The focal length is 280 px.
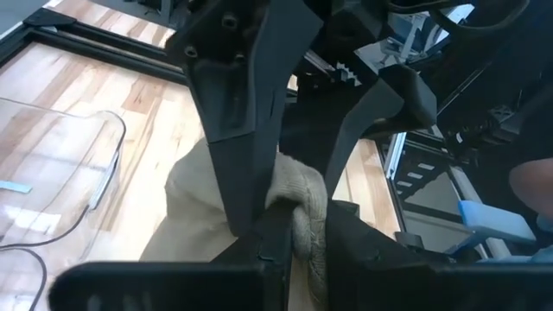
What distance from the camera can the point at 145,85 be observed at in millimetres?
527

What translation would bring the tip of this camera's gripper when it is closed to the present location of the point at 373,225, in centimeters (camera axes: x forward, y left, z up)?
(39.8, -16.3, -10.4)

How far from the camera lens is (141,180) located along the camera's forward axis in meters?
0.407

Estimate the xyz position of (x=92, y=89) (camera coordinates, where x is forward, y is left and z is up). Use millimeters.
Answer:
(477, 319, 118)

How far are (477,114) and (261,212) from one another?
729 millimetres

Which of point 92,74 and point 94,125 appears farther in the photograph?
point 92,74

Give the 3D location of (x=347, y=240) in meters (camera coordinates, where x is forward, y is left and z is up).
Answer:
(0.069, -0.017, -0.020)

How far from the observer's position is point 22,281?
291 millimetres

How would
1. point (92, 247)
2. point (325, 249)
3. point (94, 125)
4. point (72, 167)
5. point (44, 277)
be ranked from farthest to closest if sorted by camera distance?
point (94, 125) > point (72, 167) > point (92, 247) > point (44, 277) > point (325, 249)

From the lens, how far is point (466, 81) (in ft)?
1.830

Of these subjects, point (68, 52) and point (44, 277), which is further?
point (68, 52)

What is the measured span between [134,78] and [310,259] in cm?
55.3

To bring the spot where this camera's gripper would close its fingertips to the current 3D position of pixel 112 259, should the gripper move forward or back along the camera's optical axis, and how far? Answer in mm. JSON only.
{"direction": "forward", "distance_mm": 222}

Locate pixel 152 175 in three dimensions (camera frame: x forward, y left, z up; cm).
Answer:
(41.7, 18.8, -2.6)

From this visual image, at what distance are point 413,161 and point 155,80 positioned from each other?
0.631m

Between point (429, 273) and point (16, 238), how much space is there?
0.423 m

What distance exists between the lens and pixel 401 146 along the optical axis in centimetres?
61.4

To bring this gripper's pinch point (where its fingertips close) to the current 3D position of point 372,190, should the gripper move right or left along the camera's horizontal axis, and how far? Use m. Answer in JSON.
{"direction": "right", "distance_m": 0.181}

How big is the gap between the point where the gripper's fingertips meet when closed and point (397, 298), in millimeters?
65

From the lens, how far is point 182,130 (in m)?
0.491

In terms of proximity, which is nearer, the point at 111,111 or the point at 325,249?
the point at 325,249

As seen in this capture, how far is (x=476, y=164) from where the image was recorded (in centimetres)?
71.9

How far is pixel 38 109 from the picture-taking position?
41.8cm

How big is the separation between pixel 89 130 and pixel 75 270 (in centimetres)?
47.5

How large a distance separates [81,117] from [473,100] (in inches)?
30.45

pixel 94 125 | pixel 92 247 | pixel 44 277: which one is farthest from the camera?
pixel 94 125

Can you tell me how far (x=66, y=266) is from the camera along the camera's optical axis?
311 millimetres
